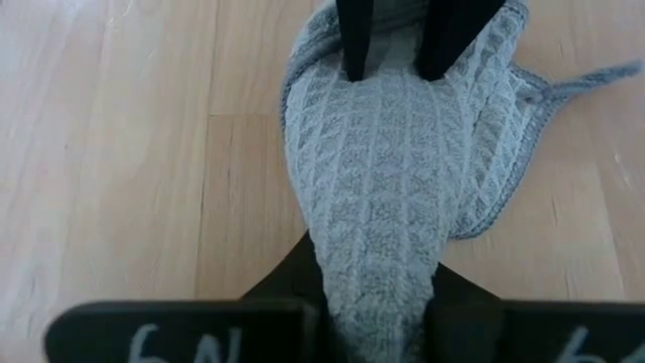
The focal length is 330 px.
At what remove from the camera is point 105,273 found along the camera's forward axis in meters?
0.103

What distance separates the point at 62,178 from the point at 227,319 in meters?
0.107

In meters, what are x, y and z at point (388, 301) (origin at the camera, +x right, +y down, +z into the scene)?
(0.012, 0.021, 0.057)

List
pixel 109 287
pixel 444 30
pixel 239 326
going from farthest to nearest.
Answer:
pixel 109 287, pixel 444 30, pixel 239 326

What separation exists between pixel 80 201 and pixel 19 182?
2.0 cm

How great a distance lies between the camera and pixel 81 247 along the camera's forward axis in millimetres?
105

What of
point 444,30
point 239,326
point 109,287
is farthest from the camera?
point 109,287

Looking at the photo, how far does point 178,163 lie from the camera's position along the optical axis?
0.360 feet

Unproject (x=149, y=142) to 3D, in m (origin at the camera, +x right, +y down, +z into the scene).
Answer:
(-0.059, -0.014, 0.112)

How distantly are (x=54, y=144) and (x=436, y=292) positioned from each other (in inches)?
5.03

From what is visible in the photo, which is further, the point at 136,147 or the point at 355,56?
the point at 136,147

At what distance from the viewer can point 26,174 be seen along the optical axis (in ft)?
0.353

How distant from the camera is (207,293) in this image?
0.102 metres

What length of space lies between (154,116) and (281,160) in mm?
49

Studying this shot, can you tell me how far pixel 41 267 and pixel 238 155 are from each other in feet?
0.233

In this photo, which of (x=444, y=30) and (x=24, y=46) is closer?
(x=444, y=30)

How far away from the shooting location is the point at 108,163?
110 mm

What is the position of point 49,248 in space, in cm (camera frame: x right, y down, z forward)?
(-8.8, 2.1, 10.4)

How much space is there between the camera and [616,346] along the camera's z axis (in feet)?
0.116

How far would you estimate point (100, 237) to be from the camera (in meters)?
0.106

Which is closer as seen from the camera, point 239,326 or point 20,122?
point 239,326

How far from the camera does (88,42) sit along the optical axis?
119 mm

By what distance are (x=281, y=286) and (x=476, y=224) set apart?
0.063m
